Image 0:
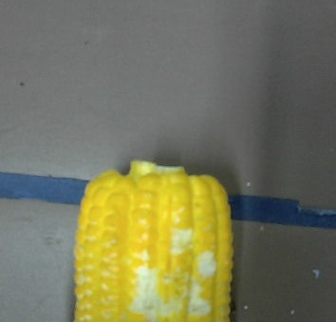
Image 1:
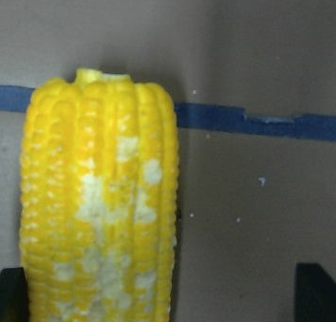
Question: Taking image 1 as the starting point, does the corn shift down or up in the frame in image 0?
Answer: Down

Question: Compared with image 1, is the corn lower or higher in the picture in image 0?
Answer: Lower

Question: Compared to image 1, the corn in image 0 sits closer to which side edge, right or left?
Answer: Right

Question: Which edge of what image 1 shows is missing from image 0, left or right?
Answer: Right

